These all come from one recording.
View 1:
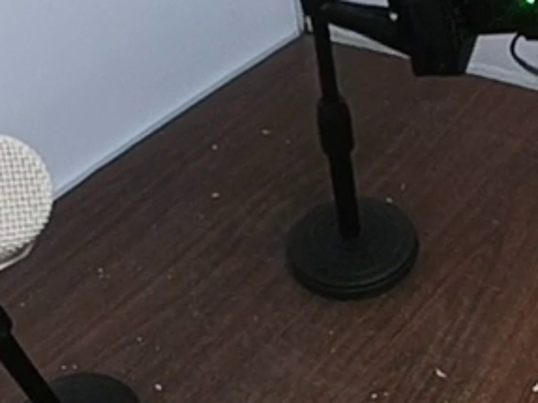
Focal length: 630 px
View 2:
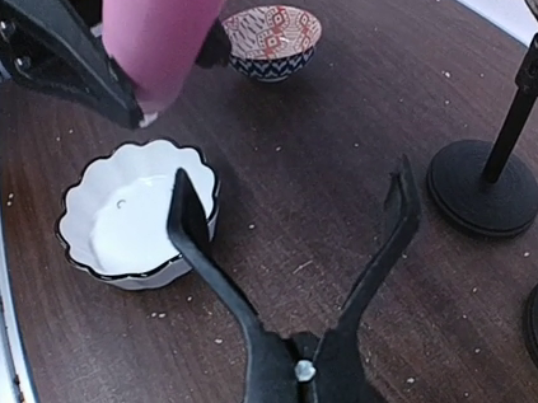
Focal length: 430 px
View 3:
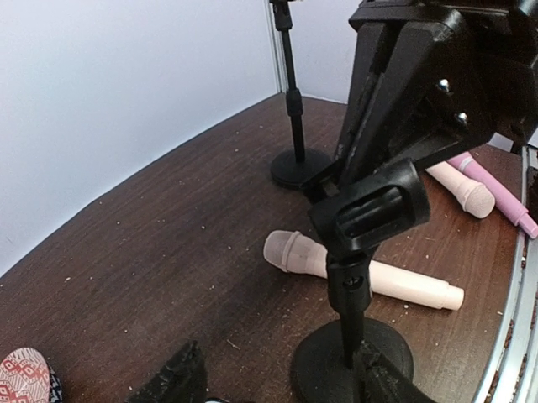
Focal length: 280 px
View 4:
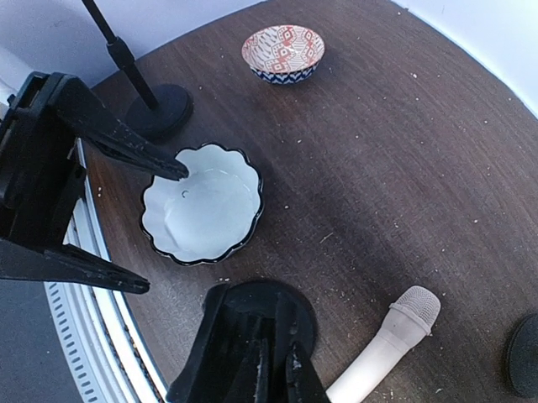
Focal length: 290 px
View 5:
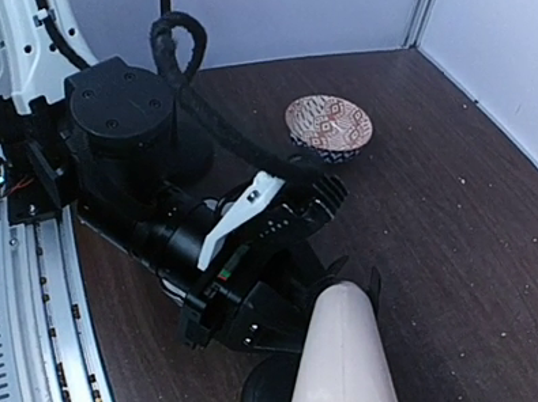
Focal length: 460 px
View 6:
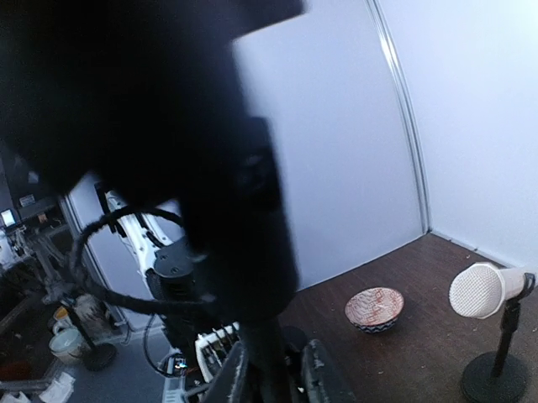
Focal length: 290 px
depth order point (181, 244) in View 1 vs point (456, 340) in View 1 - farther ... Point (181, 244) in View 1.
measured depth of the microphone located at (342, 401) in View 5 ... 11.0 cm.
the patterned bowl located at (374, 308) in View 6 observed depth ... 55.9 cm.
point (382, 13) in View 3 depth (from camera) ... 9.9 cm.
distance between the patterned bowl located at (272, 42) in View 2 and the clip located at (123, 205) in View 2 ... 27.0 cm.
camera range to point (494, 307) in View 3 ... 24.9 cm.
